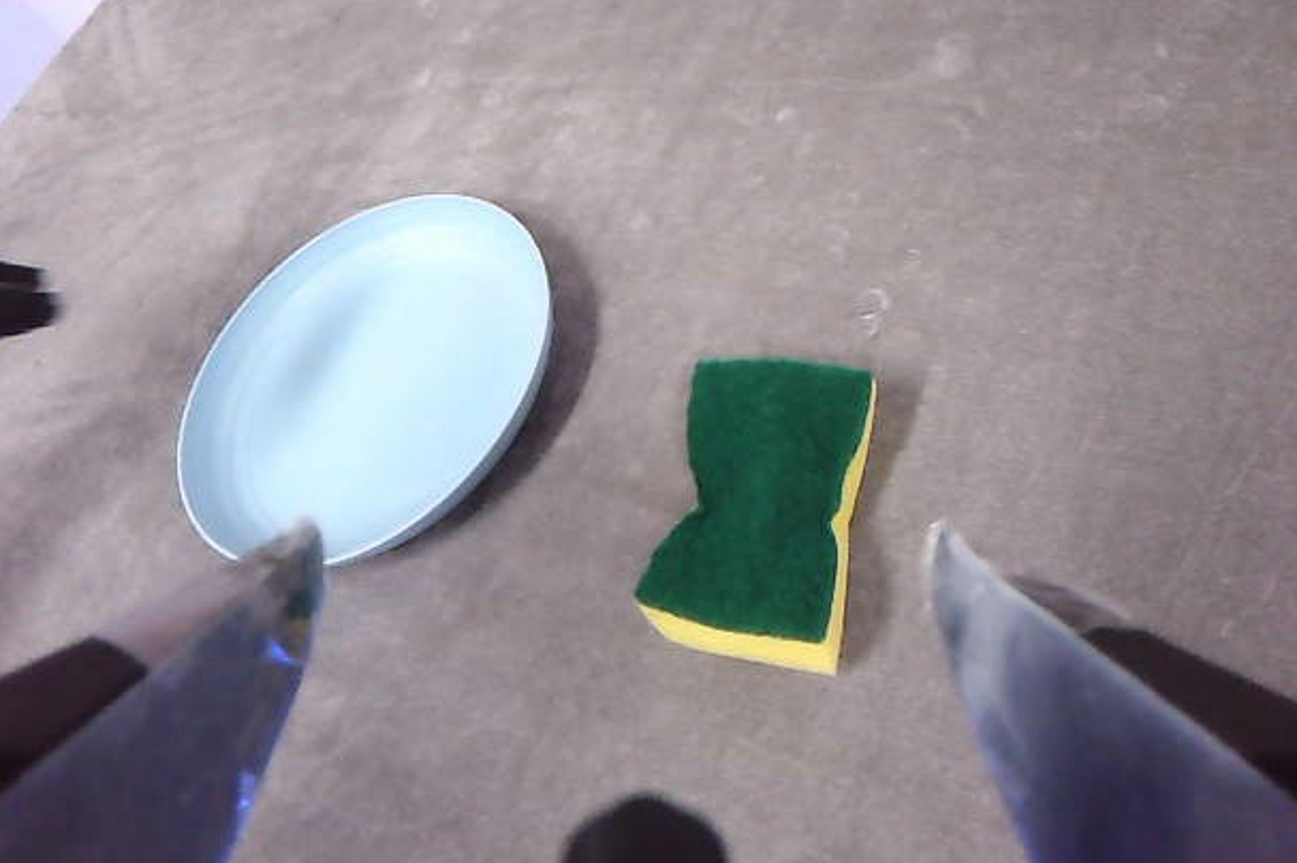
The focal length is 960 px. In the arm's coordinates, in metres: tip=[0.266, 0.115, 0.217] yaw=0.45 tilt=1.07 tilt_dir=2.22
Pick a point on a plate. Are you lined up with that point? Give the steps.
Plate: pixel (372, 377)
Where the gripper would land if lowered vertically: (864, 860)
Gap right in the picture ~ -0.205 m
Gap up in the picture ~ 0.226 m
Picture right, in the arm's axes = (cos(yaw), sin(yaw)) = (cos(0.45), sin(0.45)) = (0.900, 0.435)
Picture up, in the arm's axes = (-sin(yaw), cos(yaw)) = (-0.435, 0.900)
Move = gap right * picture right + gap up * picture up = -0.205 * (0.900, 0.435) + 0.226 * (-0.435, 0.900) = (-0.283, 0.114) m
Target = tip + move = (0.266, 0.115) + (-0.283, 0.114) = (-0.017, 0.229) m
Length of the move = sqrt((-0.283)**2 + 0.114**2) = 0.305 m
Lined up (within 0.02 m)? 0.305 >= 0.02, so no
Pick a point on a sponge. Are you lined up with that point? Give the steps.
Sponge: pixel (744, 582)
Where the gripper would land if lowered vertically: (864, 860)
Gap right in the picture ~ -0.021 m
Gap up in the picture ~ 0.074 m
Picture right, in the arm's axes = (cos(yaw), sin(yaw)) = (cos(0.45), sin(0.45)) = (0.900, 0.435)
Picture up, in the arm's axes = (-sin(yaw), cos(yaw)) = (-0.435, 0.900)
Move = gap right * picture right + gap up * picture up = -0.021 * (0.900, 0.435) + 0.074 * (-0.435, 0.900) = (-0.051, 0.057) m
Target = tip + move = (0.266, 0.115) + (-0.051, 0.057) = (0.215, 0.172) m
Length of the move = sqrt((-0.051)**2 + 0.057**2) = 0.076 m
Lined up (within 0.02 m)? 0.076 >= 0.02, so no
